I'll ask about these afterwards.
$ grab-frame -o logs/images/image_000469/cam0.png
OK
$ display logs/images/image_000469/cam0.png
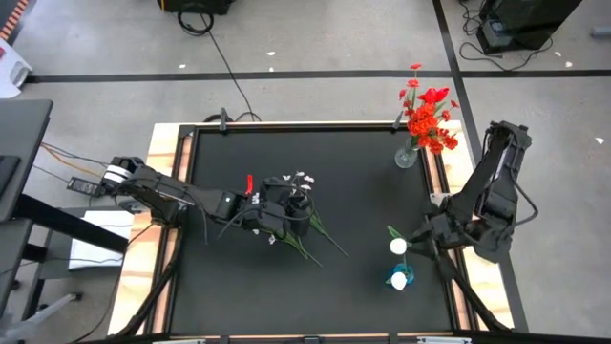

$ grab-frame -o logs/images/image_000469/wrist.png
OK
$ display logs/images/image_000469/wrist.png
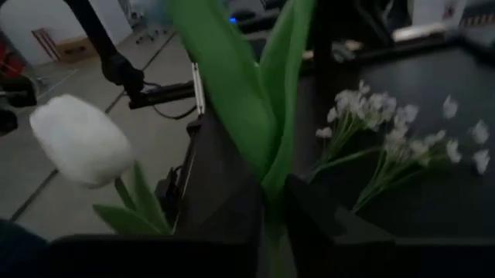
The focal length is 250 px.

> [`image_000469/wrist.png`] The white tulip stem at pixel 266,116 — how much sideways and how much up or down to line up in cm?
0.3 cm to the left, 2.8 cm up
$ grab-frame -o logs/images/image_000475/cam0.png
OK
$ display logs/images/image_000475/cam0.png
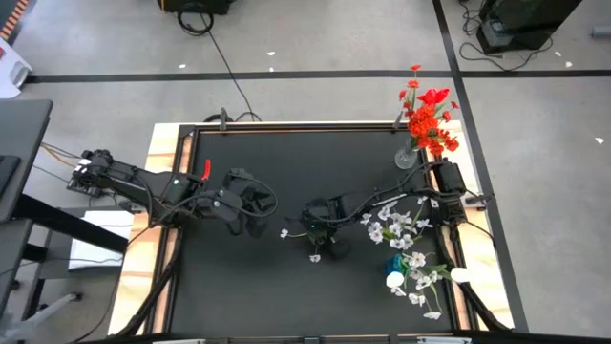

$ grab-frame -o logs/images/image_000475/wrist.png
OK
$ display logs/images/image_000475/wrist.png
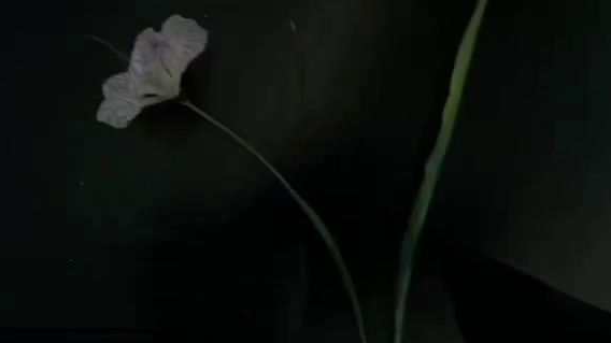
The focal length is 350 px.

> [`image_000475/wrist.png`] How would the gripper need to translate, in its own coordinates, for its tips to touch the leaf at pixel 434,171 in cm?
1.7 cm to the right, 2.5 cm up, 0.8 cm forward
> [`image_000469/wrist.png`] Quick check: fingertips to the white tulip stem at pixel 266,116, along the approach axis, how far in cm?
0.7 cm
